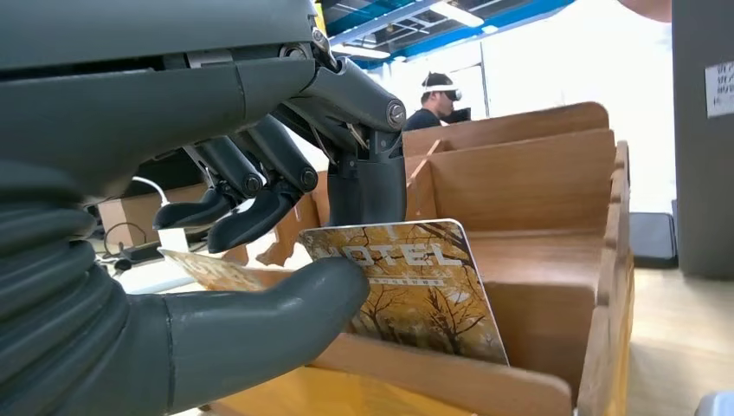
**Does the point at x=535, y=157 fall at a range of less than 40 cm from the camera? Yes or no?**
Yes.

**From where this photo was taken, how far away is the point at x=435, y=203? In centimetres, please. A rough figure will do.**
Roughly 21 cm.

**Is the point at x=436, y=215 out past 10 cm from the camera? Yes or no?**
Yes.

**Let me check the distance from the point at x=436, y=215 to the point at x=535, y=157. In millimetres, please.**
Roughly 62 mm.

